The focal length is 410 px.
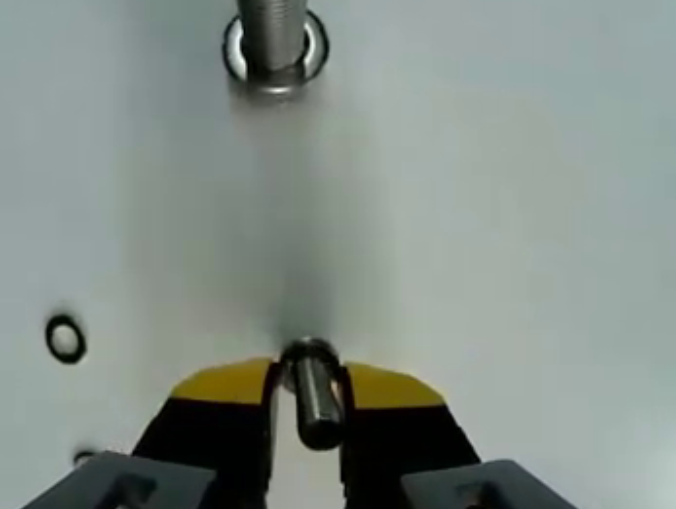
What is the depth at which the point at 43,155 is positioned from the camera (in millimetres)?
131

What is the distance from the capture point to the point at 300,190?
14.3 centimetres

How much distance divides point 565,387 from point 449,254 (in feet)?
0.28

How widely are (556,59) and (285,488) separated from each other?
8.47 inches

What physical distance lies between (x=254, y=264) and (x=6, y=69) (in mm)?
146

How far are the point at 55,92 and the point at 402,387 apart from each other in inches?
6.58

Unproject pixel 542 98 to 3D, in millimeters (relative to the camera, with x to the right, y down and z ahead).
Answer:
(92, -64, 156)

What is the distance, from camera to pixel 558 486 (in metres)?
0.16

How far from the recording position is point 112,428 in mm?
134

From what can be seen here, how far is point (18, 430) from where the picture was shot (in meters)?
0.13

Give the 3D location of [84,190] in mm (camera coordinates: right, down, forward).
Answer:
(-95, -22, 134)

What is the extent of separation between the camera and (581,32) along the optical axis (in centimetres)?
16.1

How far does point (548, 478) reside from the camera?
0.508 ft

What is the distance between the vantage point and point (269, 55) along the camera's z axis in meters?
0.11
